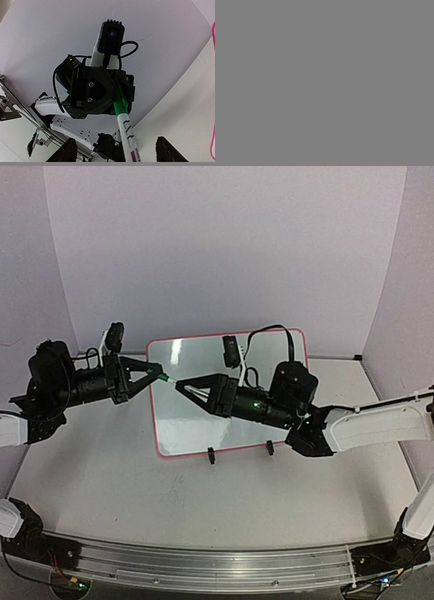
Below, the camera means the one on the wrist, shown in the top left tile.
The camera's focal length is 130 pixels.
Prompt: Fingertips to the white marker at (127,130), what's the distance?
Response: 1.3 centimeters

